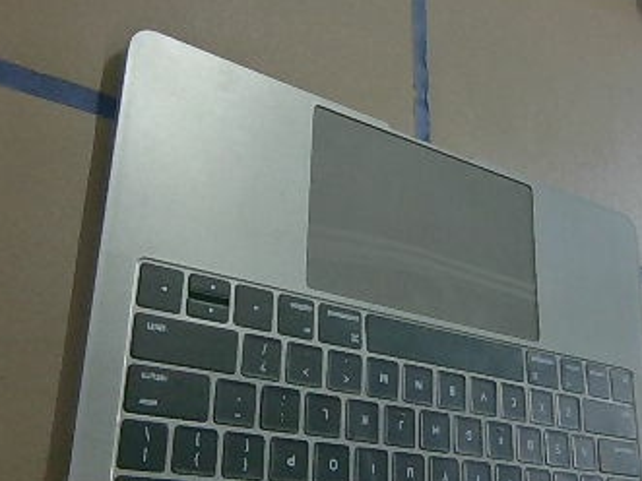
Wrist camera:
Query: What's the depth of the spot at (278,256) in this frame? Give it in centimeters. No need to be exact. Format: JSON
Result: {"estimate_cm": 36}
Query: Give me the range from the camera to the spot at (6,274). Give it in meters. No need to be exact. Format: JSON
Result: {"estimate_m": 0.31}
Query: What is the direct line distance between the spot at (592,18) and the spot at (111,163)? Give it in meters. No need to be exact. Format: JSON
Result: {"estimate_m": 0.36}
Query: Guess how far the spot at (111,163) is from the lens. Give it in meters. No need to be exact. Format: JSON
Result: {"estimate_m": 0.34}
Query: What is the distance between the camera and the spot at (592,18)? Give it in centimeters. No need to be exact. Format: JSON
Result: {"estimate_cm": 56}
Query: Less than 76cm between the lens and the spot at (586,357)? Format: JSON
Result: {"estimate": true}
